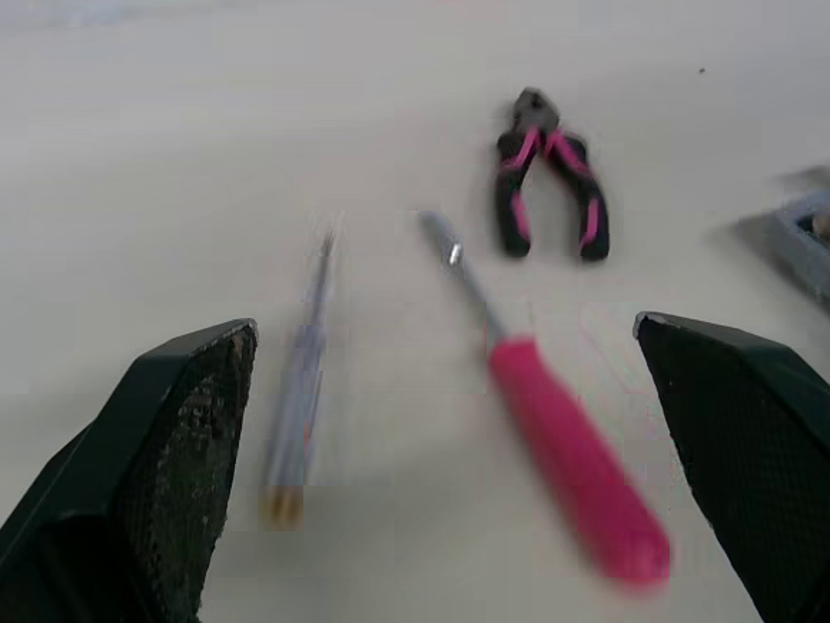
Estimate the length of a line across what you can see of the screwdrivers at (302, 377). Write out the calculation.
Real size ≈ 1.5 cm
Edge pixels: (282, 373), (321, 381)
Size in the image = √((321 - 282)² + (381 - 373)²) = 40 px
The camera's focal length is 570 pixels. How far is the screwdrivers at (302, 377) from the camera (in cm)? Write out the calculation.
Depth = focal length · real size / size in the image = 570 · 1.5 / 40 = 21.4 cm
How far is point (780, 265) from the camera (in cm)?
25.3
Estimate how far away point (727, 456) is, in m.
0.077
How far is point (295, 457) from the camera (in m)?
0.180
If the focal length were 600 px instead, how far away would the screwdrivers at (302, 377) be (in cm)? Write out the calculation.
Depth = focal length · real size / size in the image = 600 · 1.5 / 40 = 22.5 cm
